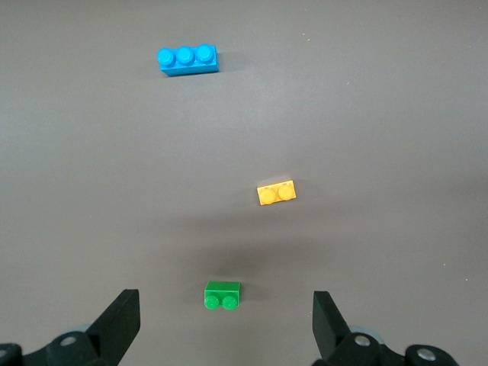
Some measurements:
For the blue three-stud brick at column 185, row 60 to end up where the yellow block at column 282, row 191 is, the camera-frame move is 16 centimetres right, 21 centimetres down and 3 centimetres forward.
the on-screen vertical direction for getting the yellow block at column 282, row 191 to the green two-stud brick at column 224, row 293 is down
